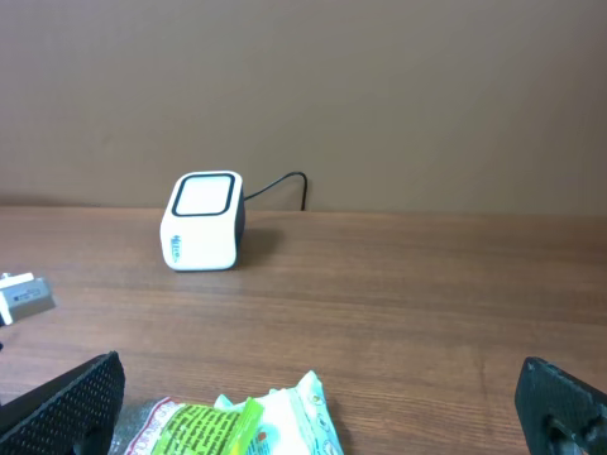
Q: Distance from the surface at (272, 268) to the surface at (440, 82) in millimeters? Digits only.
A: 324
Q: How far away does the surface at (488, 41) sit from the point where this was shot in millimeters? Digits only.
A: 495
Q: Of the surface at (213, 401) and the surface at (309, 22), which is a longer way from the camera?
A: surface at (309, 22)
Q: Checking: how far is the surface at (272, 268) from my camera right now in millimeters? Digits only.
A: 497
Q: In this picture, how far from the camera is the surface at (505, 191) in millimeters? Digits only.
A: 576
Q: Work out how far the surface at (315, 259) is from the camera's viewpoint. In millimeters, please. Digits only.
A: 509
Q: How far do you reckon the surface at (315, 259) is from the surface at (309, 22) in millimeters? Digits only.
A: 306
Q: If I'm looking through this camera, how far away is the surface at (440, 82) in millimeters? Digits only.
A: 528
